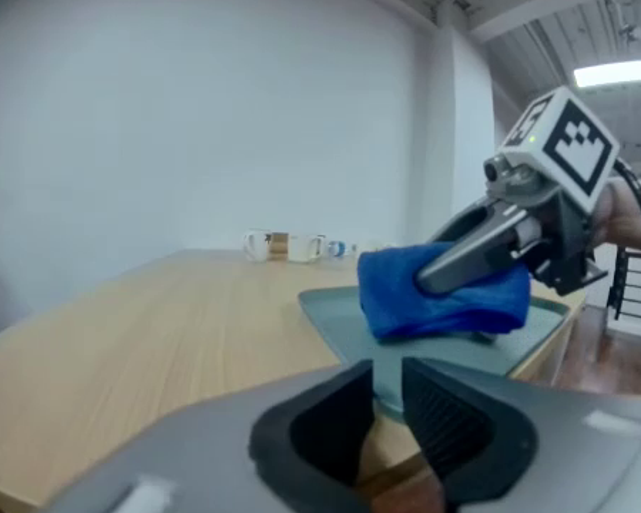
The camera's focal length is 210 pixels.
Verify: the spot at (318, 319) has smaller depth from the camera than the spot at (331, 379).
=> No
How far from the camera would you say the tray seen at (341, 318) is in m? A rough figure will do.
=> 0.23 meters
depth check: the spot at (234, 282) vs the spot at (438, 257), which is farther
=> The spot at (234, 282)
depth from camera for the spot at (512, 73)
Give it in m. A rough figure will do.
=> 1.33 meters
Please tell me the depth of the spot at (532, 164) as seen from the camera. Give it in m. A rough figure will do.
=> 0.09 meters
